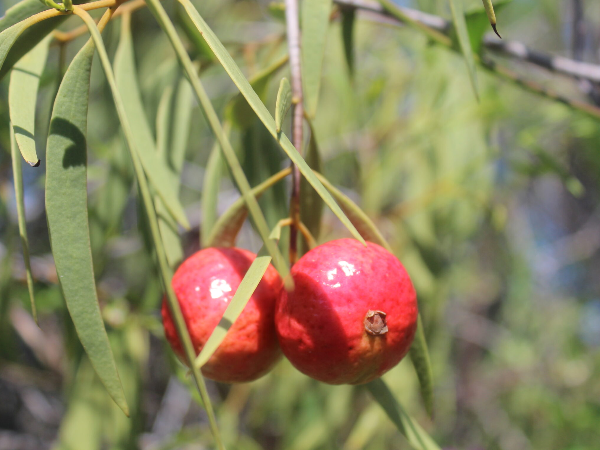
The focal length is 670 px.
Input: camera to the thin twig seen at (x=295, y=98) distance pls
No need to be exact. Reply in plain English.
Output: It's roughly 13 cm from the lens.
Input: Please tell me how long the green narrow leaf seen at (x=75, y=219) is. No need to be exact. Reply in plain English.
Output: 6 cm end to end.
Input: How long is it, the pair of red fruit? No need to be exact. Reply in plain English.
Output: Roughly 5 cm.
